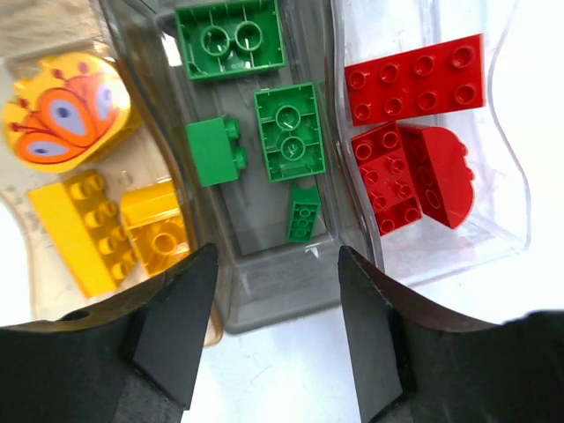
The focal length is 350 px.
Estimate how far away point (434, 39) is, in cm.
19.8
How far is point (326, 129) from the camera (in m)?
0.186
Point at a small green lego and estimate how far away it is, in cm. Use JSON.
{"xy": [220, 160], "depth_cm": 17.2}
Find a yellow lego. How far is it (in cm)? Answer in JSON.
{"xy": [75, 211], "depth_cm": 17.2}
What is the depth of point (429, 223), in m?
0.236
